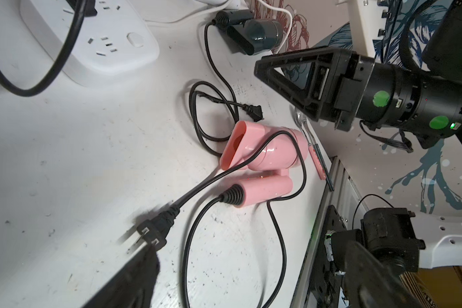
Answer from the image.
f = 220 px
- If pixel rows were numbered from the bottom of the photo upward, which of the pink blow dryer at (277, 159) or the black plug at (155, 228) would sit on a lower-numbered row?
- the black plug
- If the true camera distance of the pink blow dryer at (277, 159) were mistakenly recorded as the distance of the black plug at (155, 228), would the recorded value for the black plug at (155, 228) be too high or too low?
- too high
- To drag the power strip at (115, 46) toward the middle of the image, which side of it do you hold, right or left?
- right
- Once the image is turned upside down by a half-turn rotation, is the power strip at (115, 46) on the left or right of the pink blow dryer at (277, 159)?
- right
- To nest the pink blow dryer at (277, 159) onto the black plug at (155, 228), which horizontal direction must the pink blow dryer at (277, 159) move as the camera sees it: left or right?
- left
